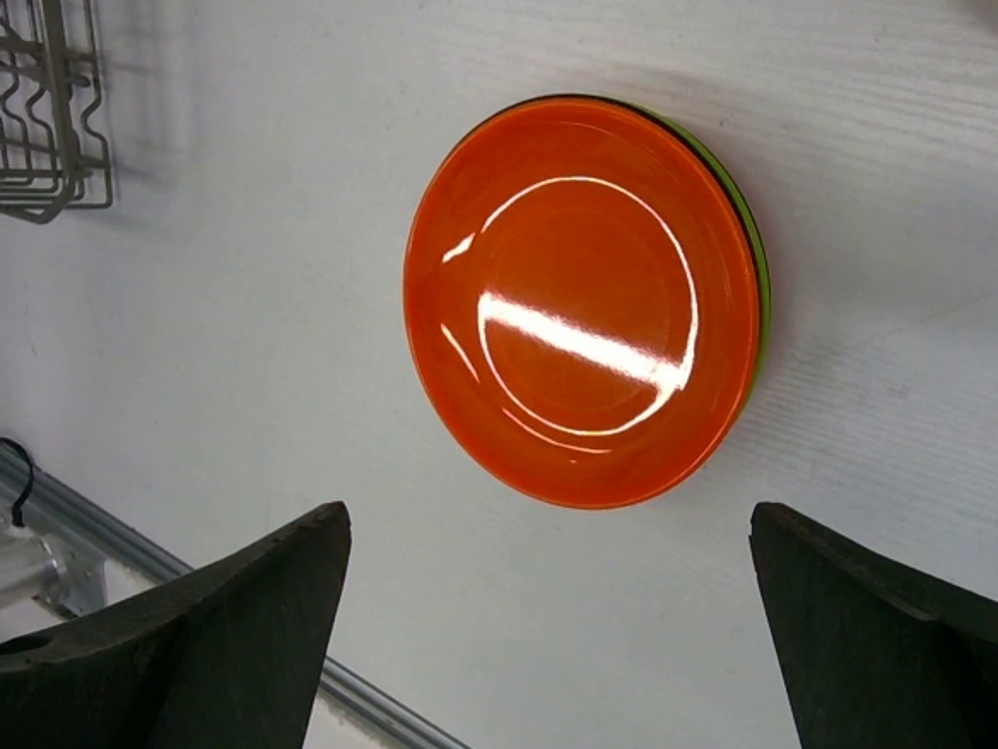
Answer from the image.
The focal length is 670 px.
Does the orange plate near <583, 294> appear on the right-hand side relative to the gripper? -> yes
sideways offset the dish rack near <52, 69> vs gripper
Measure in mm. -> left: 284 millimetres
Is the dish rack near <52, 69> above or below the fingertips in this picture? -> above
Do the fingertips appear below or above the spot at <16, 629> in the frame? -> above
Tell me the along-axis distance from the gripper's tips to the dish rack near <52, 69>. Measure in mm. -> approximately 324 millimetres
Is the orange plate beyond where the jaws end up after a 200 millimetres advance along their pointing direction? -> no
